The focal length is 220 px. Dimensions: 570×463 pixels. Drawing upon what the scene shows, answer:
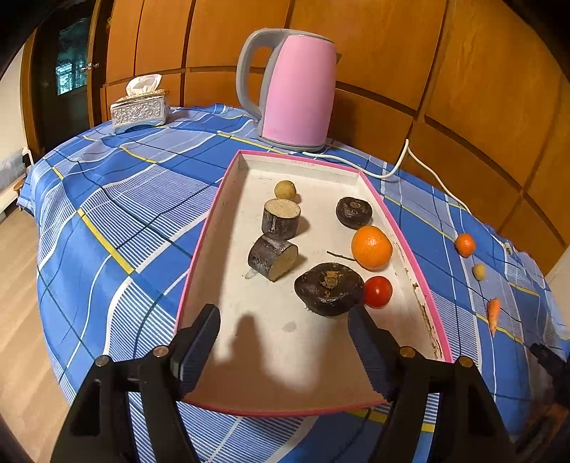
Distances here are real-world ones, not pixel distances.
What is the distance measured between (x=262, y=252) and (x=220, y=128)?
0.426 meters

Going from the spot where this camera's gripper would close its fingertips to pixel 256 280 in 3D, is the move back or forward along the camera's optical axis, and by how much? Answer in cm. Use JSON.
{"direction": "forward", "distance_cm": 4.2}

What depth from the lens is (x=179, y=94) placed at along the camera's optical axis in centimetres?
59.4

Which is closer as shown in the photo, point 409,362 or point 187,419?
point 409,362

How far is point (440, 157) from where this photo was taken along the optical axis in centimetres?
41.2

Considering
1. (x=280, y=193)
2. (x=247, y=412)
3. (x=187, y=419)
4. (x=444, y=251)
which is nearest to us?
(x=247, y=412)

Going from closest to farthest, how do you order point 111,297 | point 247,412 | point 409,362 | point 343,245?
1. point 409,362
2. point 247,412
3. point 111,297
4. point 343,245

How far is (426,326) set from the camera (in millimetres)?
147

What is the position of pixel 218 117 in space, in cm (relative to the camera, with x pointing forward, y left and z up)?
(51.9, 18.1, 36.9)

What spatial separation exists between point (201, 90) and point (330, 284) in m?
0.776

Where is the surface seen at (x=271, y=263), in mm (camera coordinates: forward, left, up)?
(156, 8, -11)

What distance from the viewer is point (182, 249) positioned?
18.2cm

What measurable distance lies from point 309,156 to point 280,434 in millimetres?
409

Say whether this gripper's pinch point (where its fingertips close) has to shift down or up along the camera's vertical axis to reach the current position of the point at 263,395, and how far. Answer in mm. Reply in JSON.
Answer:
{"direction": "down", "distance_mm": 56}

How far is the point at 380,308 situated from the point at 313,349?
73 mm

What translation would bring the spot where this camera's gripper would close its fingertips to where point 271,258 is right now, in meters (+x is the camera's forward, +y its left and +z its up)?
(0.026, 0.008, 0.027)

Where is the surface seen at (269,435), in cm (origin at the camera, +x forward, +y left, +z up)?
(10.7, 0.9, -12.7)

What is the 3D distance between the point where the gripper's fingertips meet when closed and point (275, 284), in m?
0.043

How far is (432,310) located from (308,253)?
124 mm

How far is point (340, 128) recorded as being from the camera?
48.8 centimetres

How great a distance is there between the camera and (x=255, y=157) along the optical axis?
0.294 meters

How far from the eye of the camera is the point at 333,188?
30.3cm

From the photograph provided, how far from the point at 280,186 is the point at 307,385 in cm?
20.2

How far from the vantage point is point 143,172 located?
276 millimetres

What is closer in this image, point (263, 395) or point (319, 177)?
point (263, 395)

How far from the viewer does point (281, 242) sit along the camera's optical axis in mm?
163

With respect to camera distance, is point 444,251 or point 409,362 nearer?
point 409,362
